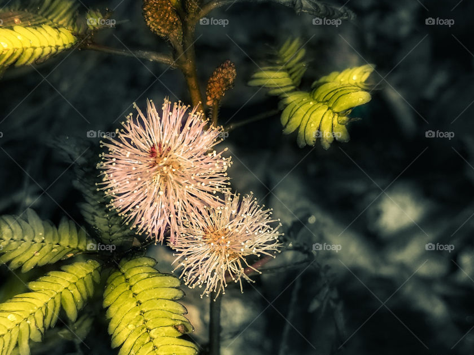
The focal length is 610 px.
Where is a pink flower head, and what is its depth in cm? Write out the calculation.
Position in the image: (164, 168)
Edge pixels: (136, 229), (189, 107)
Apparent span = √((189 − 136)² + (229 − 107)²) = 133 px
True span ≈ 2.1 cm
Distance from the camera = focal length × true span / apparent span = 610 × 2.1 / 133 = 9.6 cm
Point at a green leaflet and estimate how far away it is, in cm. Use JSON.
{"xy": [154, 345], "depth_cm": 8.8}
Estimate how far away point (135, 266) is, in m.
0.10
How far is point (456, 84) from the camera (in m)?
0.11
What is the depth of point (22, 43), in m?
0.09
